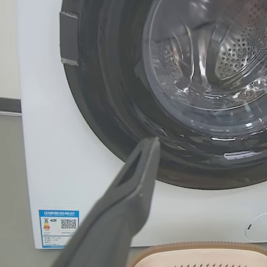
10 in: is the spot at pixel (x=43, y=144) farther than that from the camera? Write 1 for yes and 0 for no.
1
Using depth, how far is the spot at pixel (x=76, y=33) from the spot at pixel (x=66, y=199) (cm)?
31.6 cm
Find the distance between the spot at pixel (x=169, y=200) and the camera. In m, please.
0.577 m
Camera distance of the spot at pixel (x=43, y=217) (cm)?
61.4 cm
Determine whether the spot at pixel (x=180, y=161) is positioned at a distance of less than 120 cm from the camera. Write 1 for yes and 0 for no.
1
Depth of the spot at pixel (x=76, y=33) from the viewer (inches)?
15.9 in
